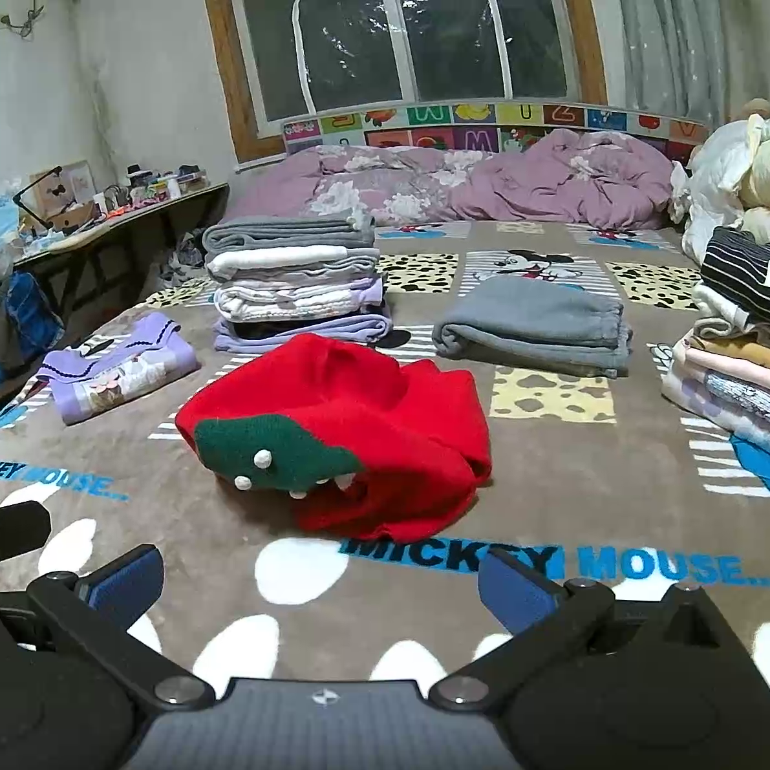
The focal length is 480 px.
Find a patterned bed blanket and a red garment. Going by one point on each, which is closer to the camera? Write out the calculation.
Patterned bed blanket: at (605, 179), depth ≈ 112.0 cm
Red garment: at (429, 470), depth ≈ 32.9 cm
Depths: 32.9 < 112.0
Closer to the camera: red garment
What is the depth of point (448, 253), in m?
1.015
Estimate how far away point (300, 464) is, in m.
0.315
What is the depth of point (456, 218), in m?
1.322
